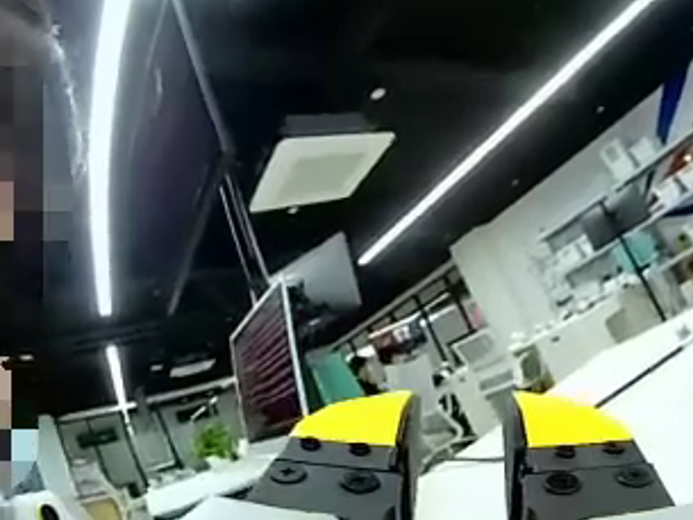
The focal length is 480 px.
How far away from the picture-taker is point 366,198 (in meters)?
4.333

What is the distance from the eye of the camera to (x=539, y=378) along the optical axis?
11.234 ft

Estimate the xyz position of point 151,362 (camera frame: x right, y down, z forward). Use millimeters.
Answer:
(-2475, 1325, 5554)

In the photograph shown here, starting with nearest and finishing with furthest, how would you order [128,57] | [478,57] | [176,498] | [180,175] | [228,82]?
[176,498] < [180,175] < [128,57] < [228,82] < [478,57]

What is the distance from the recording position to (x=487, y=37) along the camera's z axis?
280.7 centimetres

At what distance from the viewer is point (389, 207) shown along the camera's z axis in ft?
15.303

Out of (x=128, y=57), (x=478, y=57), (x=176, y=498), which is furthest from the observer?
(x=478, y=57)

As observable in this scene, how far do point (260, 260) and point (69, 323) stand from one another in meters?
4.902

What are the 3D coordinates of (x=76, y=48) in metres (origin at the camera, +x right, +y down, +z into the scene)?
(-1.444, -0.952, 1.982)

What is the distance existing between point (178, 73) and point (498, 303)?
4.833m

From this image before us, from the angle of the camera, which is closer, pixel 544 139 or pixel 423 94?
pixel 423 94

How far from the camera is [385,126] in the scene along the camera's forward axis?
342.4cm

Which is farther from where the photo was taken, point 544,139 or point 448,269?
point 448,269

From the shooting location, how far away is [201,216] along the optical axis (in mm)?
734

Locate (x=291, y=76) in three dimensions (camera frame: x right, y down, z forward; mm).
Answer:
(-354, -1057, 2663)

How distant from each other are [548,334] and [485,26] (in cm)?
224.0

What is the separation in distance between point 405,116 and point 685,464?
3.371 m

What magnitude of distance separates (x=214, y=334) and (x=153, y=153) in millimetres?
4838

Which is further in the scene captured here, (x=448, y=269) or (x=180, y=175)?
(x=448, y=269)

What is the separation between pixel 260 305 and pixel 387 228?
4.059m

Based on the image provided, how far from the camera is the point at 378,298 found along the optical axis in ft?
17.495

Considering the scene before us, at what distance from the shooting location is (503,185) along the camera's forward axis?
4.990 metres

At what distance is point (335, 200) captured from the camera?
4.235 metres
